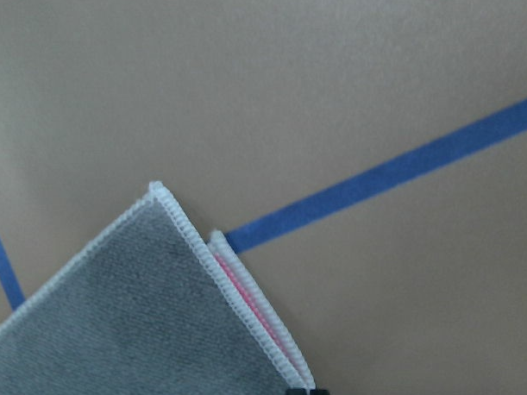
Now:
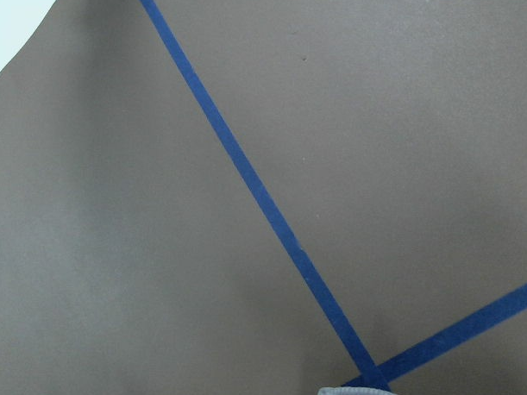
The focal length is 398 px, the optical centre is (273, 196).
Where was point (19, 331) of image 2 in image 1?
out of view
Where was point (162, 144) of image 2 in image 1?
out of view
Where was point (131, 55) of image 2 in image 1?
out of view
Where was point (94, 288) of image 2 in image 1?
out of view
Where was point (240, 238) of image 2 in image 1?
out of view
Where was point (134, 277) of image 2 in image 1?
out of view
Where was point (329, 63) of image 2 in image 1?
out of view
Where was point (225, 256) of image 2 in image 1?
out of view
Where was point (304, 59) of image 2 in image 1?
out of view
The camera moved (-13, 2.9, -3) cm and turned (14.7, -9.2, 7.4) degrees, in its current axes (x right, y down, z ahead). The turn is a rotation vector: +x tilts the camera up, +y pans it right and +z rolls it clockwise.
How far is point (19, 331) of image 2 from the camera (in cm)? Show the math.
In image 1: out of view, so can't triangulate
Depth by eye ~ 33.3 cm
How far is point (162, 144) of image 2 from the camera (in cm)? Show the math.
In image 1: out of view, so can't triangulate
Depth by eye ~ 30.0 cm
